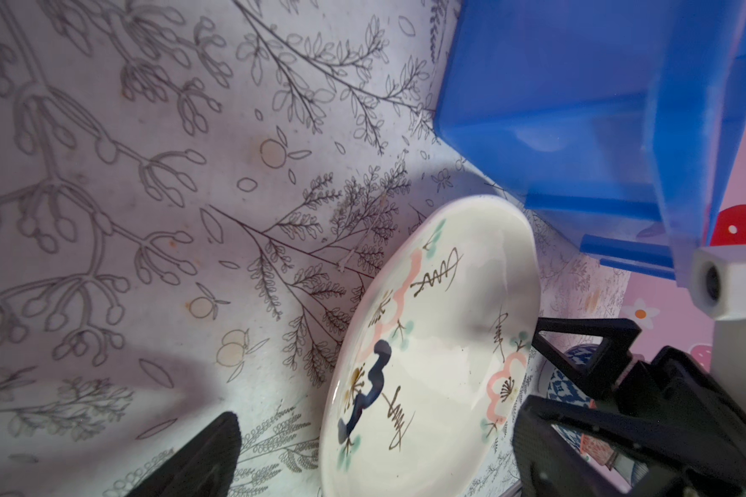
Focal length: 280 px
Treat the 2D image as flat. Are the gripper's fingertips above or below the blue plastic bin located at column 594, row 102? Below.
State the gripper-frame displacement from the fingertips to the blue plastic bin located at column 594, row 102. Right 6.7 cm; up 9.0 cm; forward 3.6 cm.
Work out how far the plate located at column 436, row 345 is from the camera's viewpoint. 17.9 cm.
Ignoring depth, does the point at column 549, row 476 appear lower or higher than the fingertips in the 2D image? Lower.
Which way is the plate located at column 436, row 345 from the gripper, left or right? Right.
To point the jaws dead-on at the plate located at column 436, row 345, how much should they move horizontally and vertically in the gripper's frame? Right 3.8 cm; down 3.5 cm.
